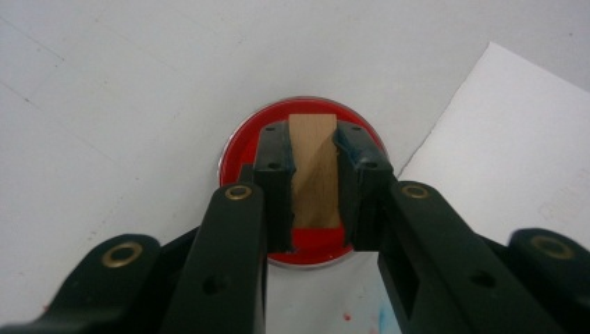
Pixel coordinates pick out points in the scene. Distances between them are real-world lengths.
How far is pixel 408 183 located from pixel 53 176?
175 millimetres

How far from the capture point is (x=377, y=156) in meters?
0.086

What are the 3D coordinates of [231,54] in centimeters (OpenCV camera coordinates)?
(-3.4, -6.1, 16.5)

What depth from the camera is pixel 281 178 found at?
0.080 meters

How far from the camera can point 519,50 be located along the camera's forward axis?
15.5 centimetres

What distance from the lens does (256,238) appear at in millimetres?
61

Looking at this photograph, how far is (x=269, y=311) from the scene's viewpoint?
13.8cm

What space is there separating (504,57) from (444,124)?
0.162 ft

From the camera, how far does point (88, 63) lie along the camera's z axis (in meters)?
0.169

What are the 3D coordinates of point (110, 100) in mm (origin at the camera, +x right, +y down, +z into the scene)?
(-100, -36, 164)

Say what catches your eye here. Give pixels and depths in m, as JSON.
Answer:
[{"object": "small wooden block", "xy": [315, 170], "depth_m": 0.100}]

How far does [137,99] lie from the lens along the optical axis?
0.163m

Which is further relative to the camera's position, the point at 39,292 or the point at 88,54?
the point at 88,54

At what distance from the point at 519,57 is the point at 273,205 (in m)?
0.157

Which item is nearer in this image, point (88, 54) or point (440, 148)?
point (440, 148)

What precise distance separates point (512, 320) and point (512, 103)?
0.465ft

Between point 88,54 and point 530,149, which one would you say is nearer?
point 530,149

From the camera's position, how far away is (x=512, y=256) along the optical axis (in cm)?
6.4
